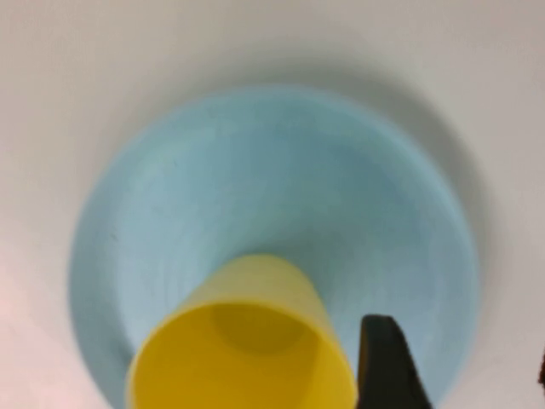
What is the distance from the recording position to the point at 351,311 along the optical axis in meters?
0.27

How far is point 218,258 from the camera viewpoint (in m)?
0.27

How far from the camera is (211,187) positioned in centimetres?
26.4

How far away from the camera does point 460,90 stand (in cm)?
24.8

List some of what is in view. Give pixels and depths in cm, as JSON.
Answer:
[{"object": "plate", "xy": [281, 179], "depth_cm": 26.0}, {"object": "cup", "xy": [243, 353], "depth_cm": 27.1}]

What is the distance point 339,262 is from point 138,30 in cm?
15.4

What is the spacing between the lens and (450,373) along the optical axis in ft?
0.90

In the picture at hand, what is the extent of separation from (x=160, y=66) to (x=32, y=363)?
0.19m

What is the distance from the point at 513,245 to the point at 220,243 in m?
0.15

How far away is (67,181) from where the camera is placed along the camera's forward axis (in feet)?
0.91

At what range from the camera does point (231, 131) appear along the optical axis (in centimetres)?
25.6

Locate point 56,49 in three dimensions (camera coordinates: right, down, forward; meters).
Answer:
(-0.105, -0.081, 0.262)

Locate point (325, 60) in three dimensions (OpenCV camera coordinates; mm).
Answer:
(29, -72, 250)

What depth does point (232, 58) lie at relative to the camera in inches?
9.98

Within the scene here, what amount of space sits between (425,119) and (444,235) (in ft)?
0.19
